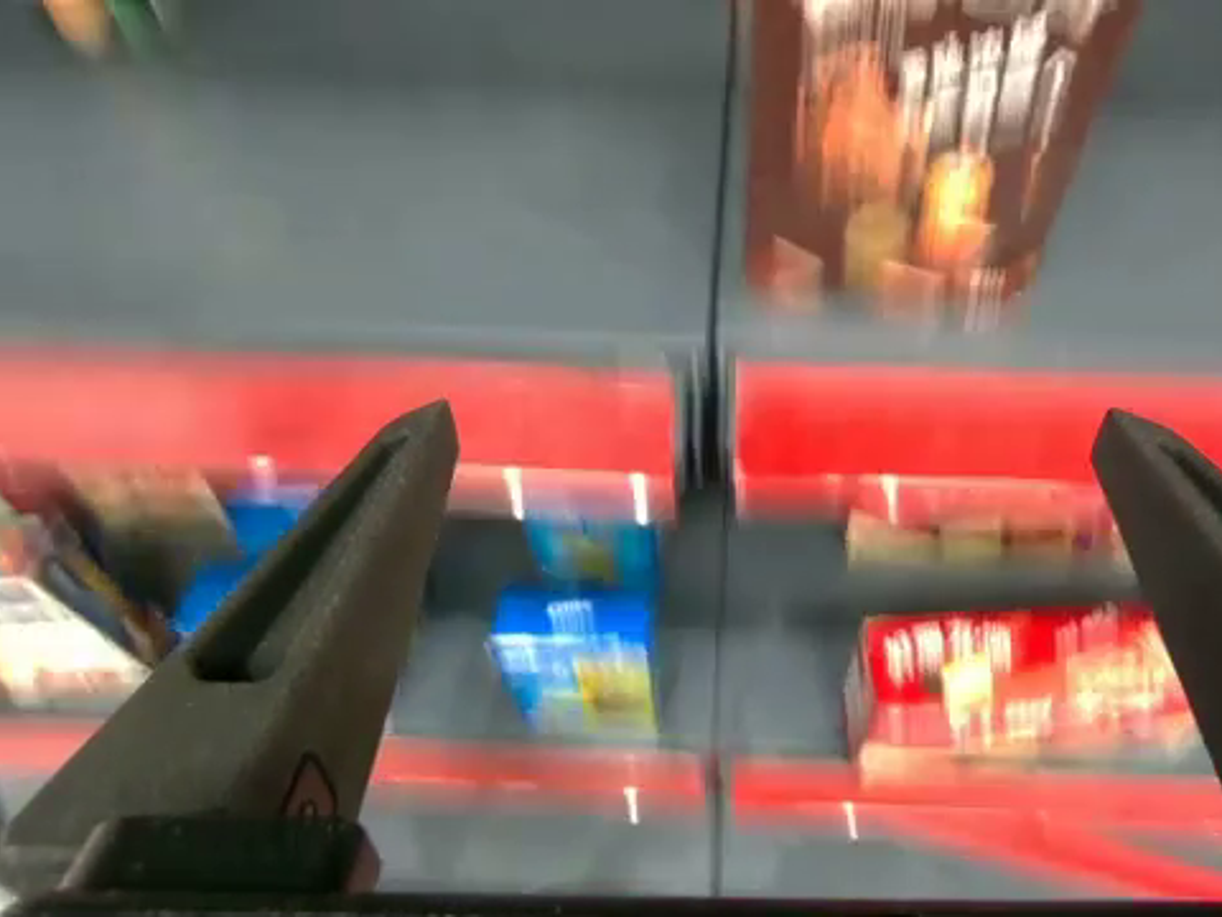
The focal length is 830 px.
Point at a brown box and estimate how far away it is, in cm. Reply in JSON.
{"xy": [925, 98], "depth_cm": 21.4}
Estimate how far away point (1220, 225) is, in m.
0.29
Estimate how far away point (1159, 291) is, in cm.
26.8
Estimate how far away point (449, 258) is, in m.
0.28
